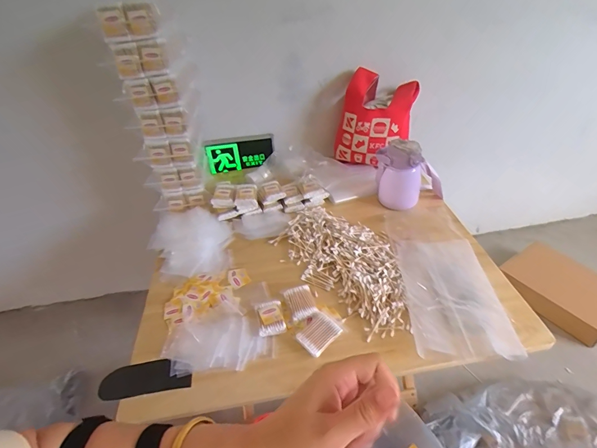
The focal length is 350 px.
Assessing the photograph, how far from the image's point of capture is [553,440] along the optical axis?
0.816 metres

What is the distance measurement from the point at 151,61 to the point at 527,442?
122.2cm

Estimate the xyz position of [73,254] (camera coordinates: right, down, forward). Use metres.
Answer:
(-0.673, 0.090, 1.038)

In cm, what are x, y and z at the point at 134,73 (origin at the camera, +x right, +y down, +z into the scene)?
(-35.9, -32.9, 75.9)

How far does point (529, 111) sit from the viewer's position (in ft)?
4.370

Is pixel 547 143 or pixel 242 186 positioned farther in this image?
pixel 547 143

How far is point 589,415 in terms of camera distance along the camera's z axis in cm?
85.5

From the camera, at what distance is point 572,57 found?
1248 mm

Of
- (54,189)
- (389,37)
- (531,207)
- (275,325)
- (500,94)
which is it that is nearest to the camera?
(275,325)

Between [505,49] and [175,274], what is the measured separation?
4.434 feet

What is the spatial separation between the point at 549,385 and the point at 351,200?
0.736 m

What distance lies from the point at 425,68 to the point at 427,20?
14.9 cm

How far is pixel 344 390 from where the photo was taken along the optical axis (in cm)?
27.4

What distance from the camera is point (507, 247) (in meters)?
1.466

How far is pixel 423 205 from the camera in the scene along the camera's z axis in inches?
35.78

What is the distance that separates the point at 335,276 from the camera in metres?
0.748

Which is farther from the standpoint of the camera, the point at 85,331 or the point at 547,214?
the point at 547,214

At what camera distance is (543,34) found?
123.1 cm

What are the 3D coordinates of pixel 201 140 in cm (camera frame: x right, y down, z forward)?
(-29.9, -25.5, 106.5)

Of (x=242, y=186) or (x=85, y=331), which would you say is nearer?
(x=242, y=186)

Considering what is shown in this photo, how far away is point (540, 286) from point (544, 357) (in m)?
0.244

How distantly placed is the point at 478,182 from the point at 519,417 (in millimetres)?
883

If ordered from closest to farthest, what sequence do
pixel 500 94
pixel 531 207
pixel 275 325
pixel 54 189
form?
pixel 275 325
pixel 54 189
pixel 500 94
pixel 531 207
